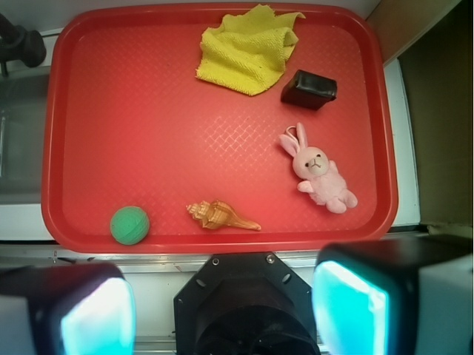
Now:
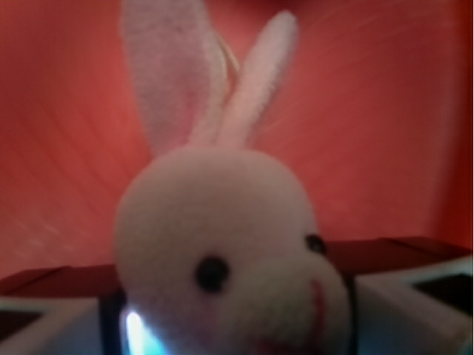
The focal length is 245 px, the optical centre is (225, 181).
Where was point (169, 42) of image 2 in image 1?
[298, 125]
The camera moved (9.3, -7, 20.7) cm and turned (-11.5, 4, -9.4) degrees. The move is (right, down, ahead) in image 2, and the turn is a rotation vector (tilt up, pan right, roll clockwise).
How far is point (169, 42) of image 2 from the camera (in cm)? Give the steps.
In image 1: (298, 125)
Lens distortion: small
Without the rotation = (298, 125) rotated by (11.5, -4, 9.4) degrees = (296, 84)
Shift in x = 296 − 169 = 127 px
Pixels from centre = 296 − 225 = 71 px
Depth = (focal length × move right − pixels from centre × move ahead) / shift = (245 × 9.3 − 71 × 20.7) / 127 = (2278.5 − 1469.7) / 127 = 808.8 / 127 = 6.4 cm
